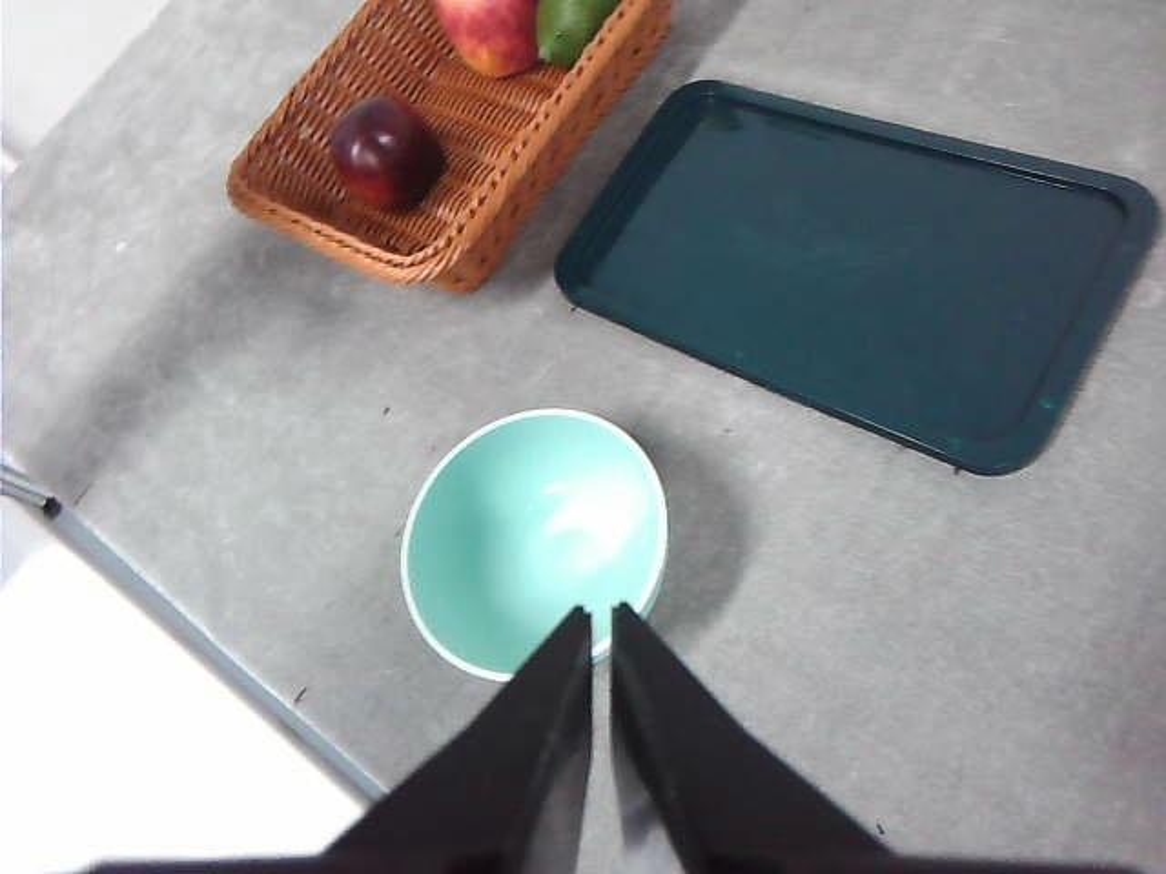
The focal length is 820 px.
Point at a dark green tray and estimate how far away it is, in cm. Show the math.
Position in the image: (857, 264)
Endpoints: (628, 151), (1099, 347)
Size in the image = √((1099 − 628)² + (347 − 151)²) = 510 px
Actual size ≈ 27.0 cm
Depth = focal length × actual size ÷ size in the image = 820 × 27.0 ÷ 510 = 43.4 cm
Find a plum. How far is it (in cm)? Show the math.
Position in the image: (387, 150)
Endpoints: (350, 188), (422, 116)
Size in the image = √((422 − 350)² + (188 − 116)²) = 102 px
Actual size ≈ 6.2 cm
Depth = focal length × actual size ÷ size in the image = 820 × 6.2 ÷ 102 = 49.8 cm
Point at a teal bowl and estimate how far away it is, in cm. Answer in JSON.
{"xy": [534, 538], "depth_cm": 40.4}
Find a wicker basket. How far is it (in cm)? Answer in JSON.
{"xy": [463, 239], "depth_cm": 42.7}
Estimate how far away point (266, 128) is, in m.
0.514
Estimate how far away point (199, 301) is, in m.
0.558
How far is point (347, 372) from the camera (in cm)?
49.2
